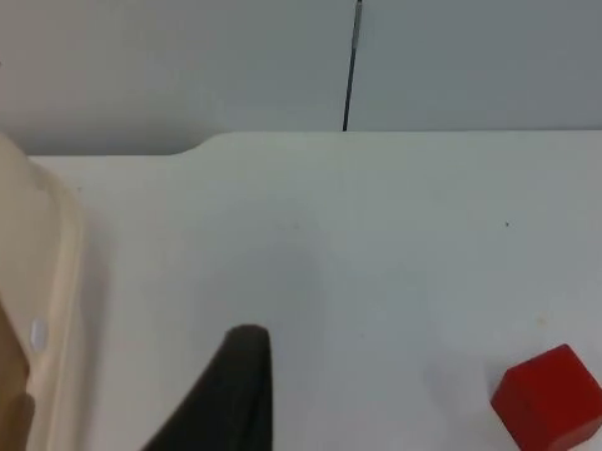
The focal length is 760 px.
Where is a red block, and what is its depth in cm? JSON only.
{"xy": [552, 396], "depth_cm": 47.6}
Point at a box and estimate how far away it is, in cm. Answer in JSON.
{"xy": [44, 263], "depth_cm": 40.3}
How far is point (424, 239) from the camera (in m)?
0.620
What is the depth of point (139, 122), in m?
0.681
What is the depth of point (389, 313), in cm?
56.9
